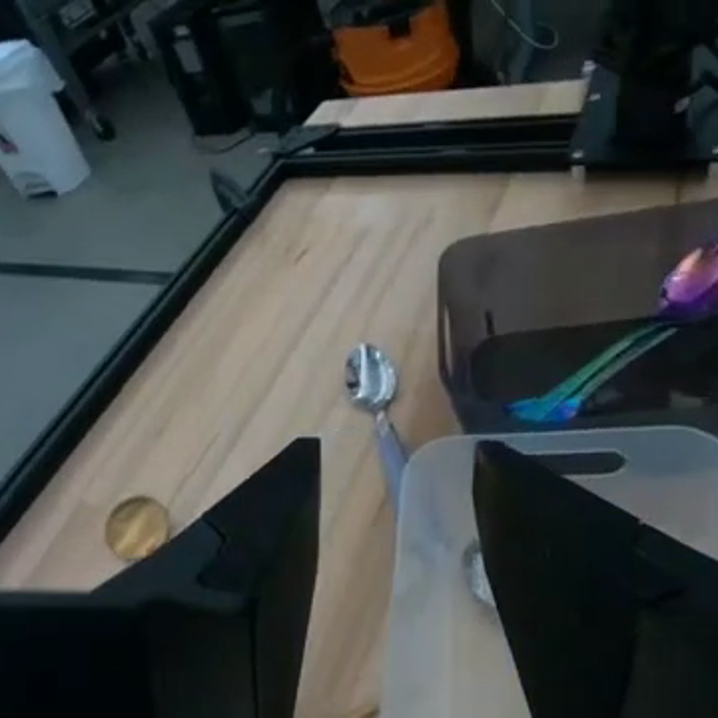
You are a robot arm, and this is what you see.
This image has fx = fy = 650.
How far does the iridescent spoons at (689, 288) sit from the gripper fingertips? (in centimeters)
32.3

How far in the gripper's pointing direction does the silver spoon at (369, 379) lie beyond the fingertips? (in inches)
12.2

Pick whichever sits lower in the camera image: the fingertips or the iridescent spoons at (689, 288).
the fingertips

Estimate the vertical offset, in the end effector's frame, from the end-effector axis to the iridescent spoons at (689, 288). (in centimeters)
down by 2.9

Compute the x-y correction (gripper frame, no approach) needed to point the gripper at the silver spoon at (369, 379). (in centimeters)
right by 0.3, down by 10.3

